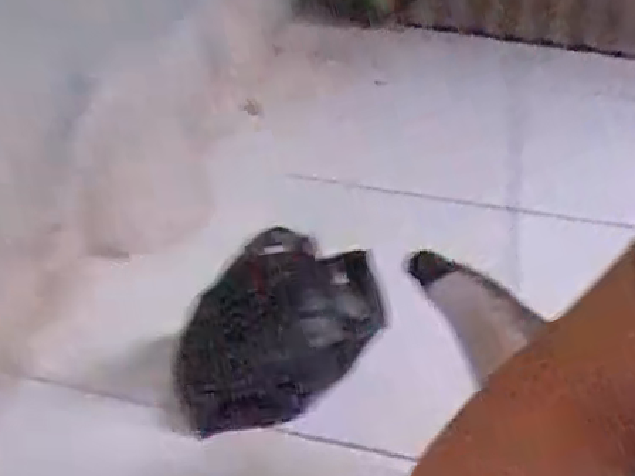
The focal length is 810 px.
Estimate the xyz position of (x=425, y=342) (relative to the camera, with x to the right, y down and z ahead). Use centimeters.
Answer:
(10.4, 10.0, 77.3)

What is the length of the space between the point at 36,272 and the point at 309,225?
1.447 ft

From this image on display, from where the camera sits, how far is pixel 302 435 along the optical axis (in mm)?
757

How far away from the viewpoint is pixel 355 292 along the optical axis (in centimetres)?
74.4

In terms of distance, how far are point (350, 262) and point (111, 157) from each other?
32.7 centimetres

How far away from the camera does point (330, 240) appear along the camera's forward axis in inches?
51.01

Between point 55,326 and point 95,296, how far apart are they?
6.7 cm

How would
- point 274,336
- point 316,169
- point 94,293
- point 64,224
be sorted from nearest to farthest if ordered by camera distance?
point 274,336 → point 64,224 → point 94,293 → point 316,169

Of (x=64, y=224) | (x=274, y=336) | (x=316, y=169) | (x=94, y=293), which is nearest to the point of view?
(x=274, y=336)

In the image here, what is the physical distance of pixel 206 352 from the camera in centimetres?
75.9

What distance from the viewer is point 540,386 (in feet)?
1.26

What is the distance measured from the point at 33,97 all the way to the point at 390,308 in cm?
40.2

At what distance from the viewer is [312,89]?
1.35 meters

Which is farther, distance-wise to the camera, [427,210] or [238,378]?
[427,210]

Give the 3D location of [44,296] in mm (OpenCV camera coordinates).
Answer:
(-341, 73, 1014)

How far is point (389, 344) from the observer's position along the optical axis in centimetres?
76.8

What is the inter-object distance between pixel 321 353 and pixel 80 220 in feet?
1.22

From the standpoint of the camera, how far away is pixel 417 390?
0.77 metres

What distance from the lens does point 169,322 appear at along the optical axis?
1.13 m

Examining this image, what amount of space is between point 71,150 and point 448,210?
596mm

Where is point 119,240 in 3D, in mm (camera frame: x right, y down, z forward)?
(-245, 3, 1005)

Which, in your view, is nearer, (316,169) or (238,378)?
(238,378)

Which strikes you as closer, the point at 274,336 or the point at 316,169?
the point at 274,336
